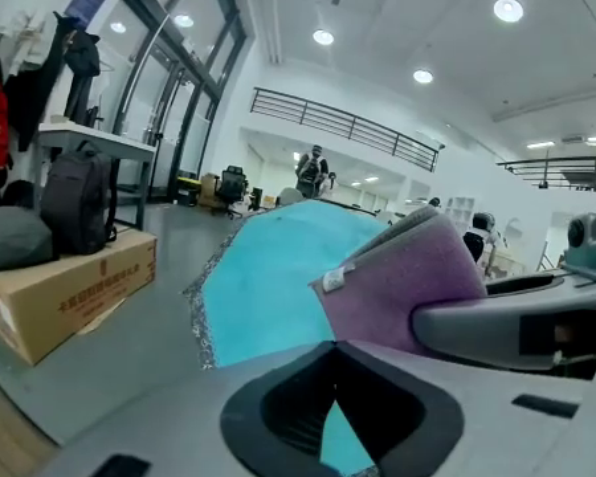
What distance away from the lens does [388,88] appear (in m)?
5.174

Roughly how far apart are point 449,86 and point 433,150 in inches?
87.57

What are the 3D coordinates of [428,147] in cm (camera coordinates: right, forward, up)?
(429.3, 553.2, 313.7)

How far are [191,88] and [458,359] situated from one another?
4764 mm

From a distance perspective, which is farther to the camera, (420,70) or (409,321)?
(420,70)

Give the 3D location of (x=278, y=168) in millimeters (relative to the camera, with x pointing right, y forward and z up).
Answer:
(-841, 8207, 2903)

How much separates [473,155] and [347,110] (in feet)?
12.823

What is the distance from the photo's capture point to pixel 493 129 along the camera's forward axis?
15.825 feet

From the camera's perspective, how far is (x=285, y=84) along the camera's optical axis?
5353 mm

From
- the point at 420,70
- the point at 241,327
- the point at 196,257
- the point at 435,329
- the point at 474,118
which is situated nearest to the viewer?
the point at 435,329

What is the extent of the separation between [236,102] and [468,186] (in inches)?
248.28

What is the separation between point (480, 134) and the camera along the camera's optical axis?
16.408 feet

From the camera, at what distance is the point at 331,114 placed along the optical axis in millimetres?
5497

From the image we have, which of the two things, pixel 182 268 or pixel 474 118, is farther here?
pixel 474 118

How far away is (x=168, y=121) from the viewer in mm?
2983

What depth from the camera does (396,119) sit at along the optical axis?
548.7 cm

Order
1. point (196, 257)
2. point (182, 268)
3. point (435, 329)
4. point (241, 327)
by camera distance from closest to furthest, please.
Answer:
point (435, 329) → point (241, 327) → point (182, 268) → point (196, 257)

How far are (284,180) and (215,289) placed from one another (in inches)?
324.23

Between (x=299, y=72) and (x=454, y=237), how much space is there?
732.3 cm

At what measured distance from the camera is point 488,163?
3345 mm

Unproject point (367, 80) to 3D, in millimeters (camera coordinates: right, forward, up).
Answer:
(2058, 5228, 5164)

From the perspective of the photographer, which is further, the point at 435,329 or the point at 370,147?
the point at 370,147

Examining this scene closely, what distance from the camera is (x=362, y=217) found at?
25.65 inches
